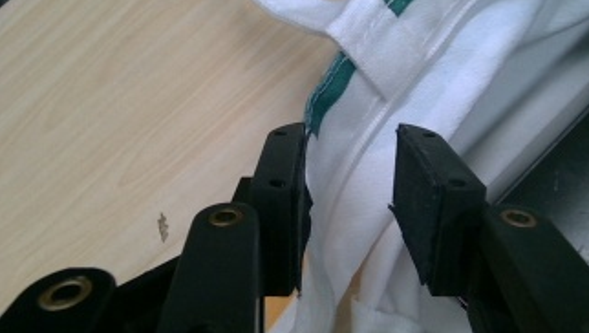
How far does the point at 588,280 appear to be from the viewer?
57 millimetres

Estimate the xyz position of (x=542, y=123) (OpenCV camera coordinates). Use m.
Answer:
(0.118, -0.020, 0.180)

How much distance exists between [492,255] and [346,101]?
79 mm

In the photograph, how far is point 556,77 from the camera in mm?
182

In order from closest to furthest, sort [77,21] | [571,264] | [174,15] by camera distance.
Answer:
[571,264]
[174,15]
[77,21]

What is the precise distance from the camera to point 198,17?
0.830 feet

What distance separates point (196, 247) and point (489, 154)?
0.16 m

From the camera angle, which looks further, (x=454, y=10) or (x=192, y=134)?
(x=192, y=134)

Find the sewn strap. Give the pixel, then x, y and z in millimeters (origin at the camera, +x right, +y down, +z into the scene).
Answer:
[304, 8], at (4, -63, 157)

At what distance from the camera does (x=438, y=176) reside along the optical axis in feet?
0.27

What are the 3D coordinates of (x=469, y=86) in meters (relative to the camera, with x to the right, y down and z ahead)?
(0.067, -0.030, 0.146)

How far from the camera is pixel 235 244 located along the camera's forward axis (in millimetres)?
69

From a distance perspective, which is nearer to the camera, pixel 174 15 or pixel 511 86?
pixel 511 86

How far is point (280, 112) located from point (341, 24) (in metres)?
0.10

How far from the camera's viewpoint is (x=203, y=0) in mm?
255

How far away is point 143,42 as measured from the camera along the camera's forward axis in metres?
0.26

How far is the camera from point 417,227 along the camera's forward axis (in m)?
0.09
